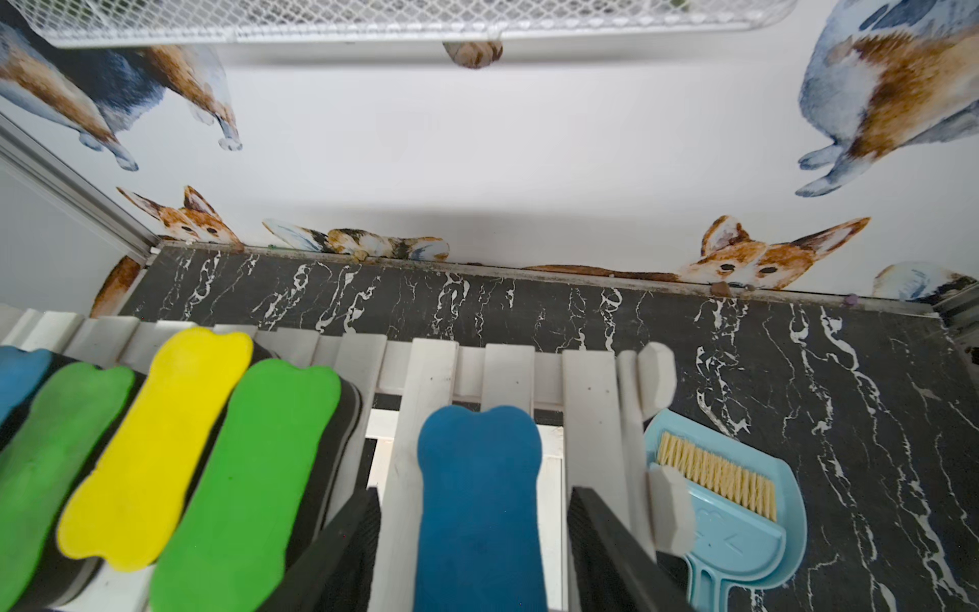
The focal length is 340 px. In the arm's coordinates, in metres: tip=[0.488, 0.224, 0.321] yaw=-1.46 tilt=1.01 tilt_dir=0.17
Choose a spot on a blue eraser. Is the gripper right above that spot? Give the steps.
Blue eraser: pixel (477, 455)
Where the gripper would land: (477, 505)
Offset right in the image ≈ 0.000 m
Offset up in the image ≈ 0.012 m
Image right, in the arm's axes = (cos(yaw), sin(yaw)) = (cos(-1.46), sin(-1.46)) = (0.111, -0.994)
Image up, in the arm's axes = (-sin(yaw), cos(yaw)) = (0.994, 0.111)
Move = offset right × image right + offset up × image up = 0.000 × (0.111, -0.994) + 0.012 × (0.994, 0.111) = (0.012, 0.001) m
New position = tip + move = (0.488, 0.224) + (0.012, 0.001) = (0.500, 0.225) m
Length of the move = √(0.012² + 0.001²) = 0.012 m
Lined up (within 0.02 m)? 0.012 < 0.02, so yes
